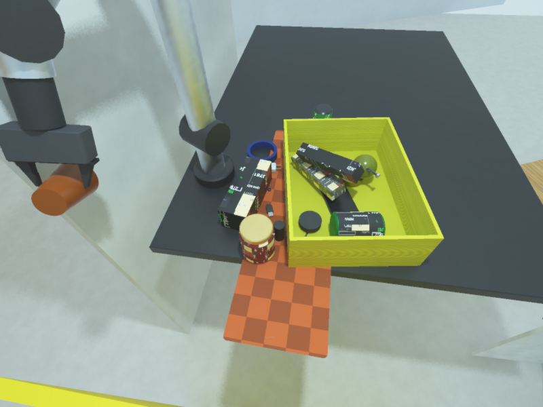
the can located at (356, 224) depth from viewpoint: 24.1 inches
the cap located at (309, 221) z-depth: 27.0 inches
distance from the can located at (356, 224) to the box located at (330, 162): 6.6 inches
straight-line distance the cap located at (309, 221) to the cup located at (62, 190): 19.7 inches
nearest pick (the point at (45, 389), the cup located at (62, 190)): The point at (45, 389)
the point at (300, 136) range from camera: 32.7 inches
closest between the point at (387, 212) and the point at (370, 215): The point at (370, 215)
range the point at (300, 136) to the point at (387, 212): 13.0 inches
